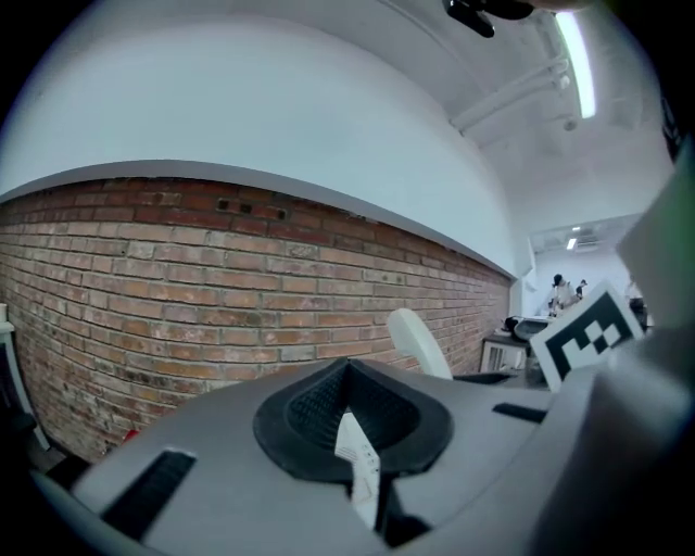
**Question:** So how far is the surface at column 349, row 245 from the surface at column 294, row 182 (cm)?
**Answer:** approximately 29.9 centimetres

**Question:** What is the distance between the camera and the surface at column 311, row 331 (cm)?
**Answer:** approximately 53.6 centimetres

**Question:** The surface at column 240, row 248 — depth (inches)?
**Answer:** approximately 17.7 inches

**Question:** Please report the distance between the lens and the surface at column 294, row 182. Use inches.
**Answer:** approximately 16.5 inches

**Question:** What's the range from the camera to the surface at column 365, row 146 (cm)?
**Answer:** approximately 51.2 centimetres

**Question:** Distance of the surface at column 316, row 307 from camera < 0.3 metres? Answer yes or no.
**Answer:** no

